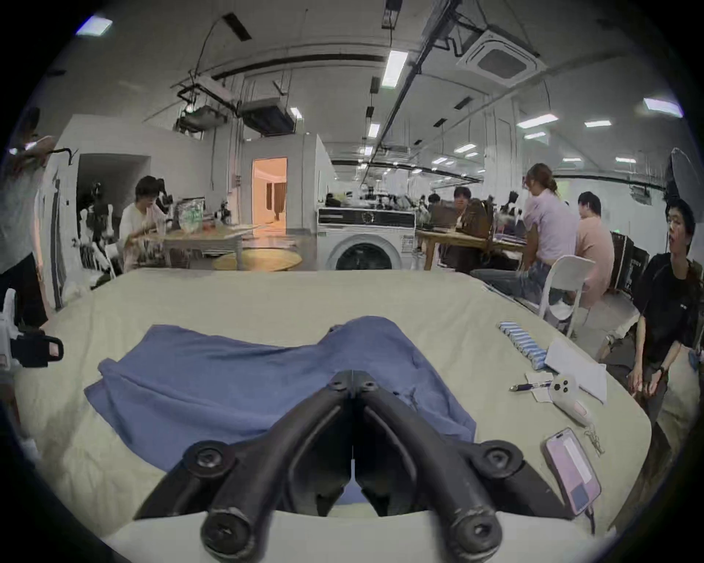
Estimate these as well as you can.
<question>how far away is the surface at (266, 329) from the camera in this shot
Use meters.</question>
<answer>The distance from the camera to the surface at (266, 329) is 0.466 m.</answer>
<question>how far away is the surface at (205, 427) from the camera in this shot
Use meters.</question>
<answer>The distance from the camera to the surface at (205, 427) is 0.201 m.</answer>
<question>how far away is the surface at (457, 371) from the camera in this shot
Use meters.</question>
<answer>The distance from the camera to the surface at (457, 371) is 0.345 m.</answer>
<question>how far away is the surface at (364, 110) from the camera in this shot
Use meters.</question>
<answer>The distance from the camera to the surface at (364, 110) is 5.130 m.</answer>
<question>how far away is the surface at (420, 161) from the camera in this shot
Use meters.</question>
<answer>The distance from the camera to the surface at (420, 161) is 6.736 m.</answer>
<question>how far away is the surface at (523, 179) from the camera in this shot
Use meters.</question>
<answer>The distance from the camera to the surface at (523, 179) is 4.474 m.</answer>
